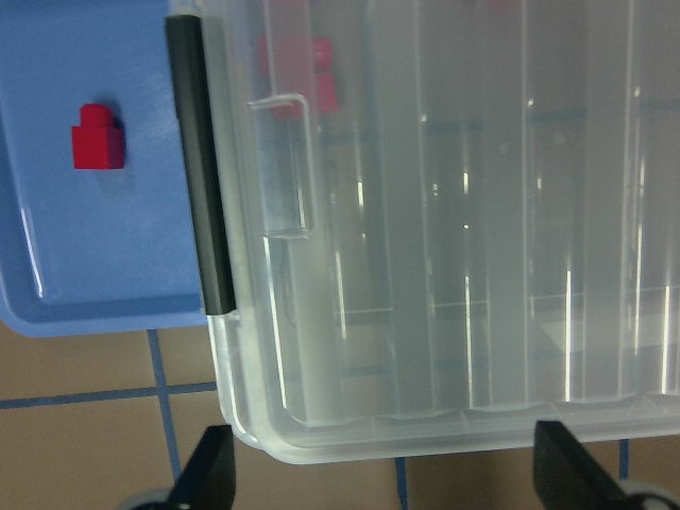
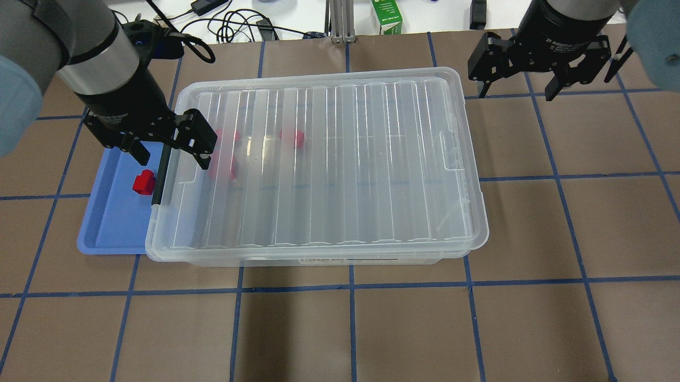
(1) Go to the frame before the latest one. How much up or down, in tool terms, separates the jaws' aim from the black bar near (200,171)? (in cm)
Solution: up 9.2cm
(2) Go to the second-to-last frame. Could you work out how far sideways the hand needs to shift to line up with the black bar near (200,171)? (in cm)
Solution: left 9.6cm
